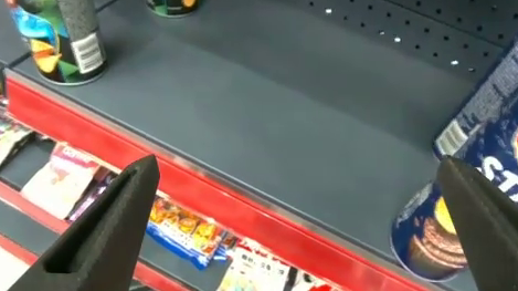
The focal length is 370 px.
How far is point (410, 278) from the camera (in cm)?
30.0
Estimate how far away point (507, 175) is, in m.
0.19
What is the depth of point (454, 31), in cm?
43.4
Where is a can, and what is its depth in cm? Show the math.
Location: (52, 7)
Edge pixels: (22, 36), (96, 20)
Size in pixels = √((96 − 22)² + (36 − 20)²) = 76 px
Actual size ≈ 6.3 cm
Depth = focal length × actual size / size in pixels = 370 × 6.3 / 76 = 30.7 cm
